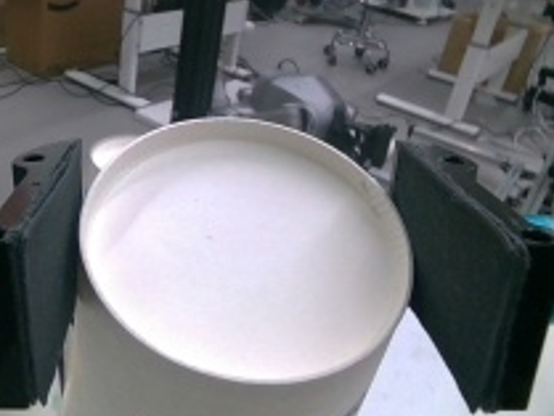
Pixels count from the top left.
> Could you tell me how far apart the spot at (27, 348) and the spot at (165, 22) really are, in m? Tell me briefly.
About 2.4 m.
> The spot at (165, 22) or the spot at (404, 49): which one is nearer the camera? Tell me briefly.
the spot at (165, 22)
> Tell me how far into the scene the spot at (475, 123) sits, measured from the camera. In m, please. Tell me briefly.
2.8 m from the camera.
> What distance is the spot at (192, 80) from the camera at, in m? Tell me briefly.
1.5 m, roughly.
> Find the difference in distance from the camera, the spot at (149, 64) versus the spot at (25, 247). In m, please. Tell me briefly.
About 2.6 m.
